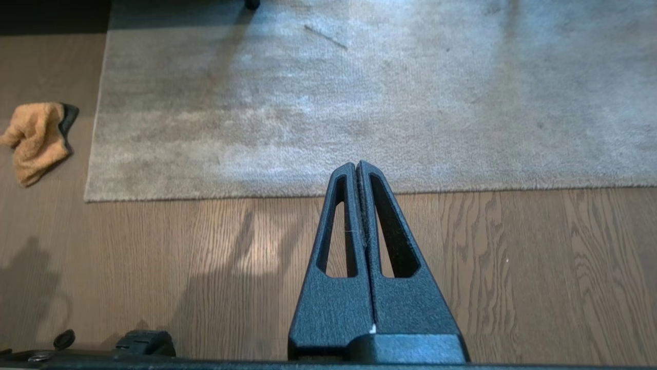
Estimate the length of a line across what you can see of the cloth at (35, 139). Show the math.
Physical span ≈ 17.8 cm
Opposite edges: (27, 186), (42, 102)
Span in the image = √((42 - 27)² + (186 - 102)²) = 85 px
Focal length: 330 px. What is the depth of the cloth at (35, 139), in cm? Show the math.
Distance from the camera = focal length × physical span / span in the image = 330 × 17.8 / 85 = 69.1 cm
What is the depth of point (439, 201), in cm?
66.5
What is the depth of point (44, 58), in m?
0.758
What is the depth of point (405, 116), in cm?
70.2
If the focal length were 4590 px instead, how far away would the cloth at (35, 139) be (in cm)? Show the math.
Distance from the camera = focal length × physical span / span in the image = 4590 × 17.8 / 85 = 961.2 cm
